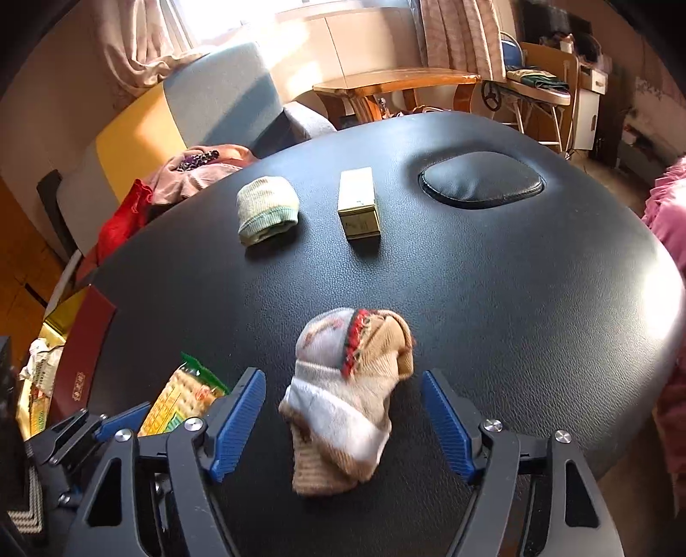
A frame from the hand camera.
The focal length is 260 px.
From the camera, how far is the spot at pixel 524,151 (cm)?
27.0 centimetres.
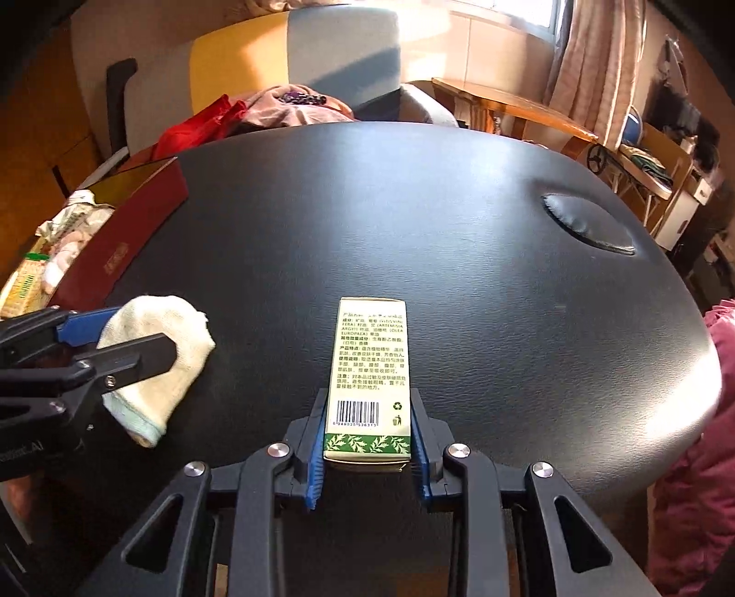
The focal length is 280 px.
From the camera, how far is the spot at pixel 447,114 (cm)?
49.7 centimetres.
